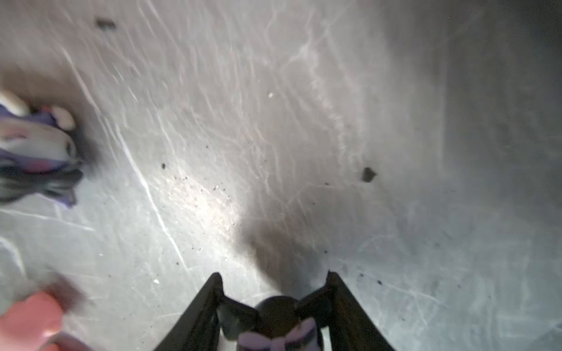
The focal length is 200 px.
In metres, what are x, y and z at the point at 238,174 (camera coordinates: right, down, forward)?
(-0.019, 0.002, 0.103)

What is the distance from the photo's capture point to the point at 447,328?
115mm

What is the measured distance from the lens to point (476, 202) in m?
0.099

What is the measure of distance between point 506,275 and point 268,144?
144 millimetres

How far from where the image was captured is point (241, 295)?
0.118 metres

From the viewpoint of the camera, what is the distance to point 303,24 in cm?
8.8

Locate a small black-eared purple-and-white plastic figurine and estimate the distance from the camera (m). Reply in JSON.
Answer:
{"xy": [274, 328], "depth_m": 0.080}

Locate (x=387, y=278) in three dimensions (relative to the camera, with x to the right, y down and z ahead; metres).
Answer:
(0.064, 0.057, 0.111)

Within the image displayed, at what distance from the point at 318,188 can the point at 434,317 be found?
0.100 metres

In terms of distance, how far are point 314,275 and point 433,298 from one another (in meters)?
0.068

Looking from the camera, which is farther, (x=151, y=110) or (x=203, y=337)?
(x=151, y=110)

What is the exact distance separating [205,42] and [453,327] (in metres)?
0.198

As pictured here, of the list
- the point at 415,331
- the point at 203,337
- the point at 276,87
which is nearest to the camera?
the point at 203,337

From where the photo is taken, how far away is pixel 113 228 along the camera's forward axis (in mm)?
114

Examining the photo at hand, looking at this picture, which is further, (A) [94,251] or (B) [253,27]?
(A) [94,251]

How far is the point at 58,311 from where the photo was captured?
0.403 feet

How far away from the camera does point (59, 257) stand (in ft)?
0.396

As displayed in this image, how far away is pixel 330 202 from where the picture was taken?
0.104 metres
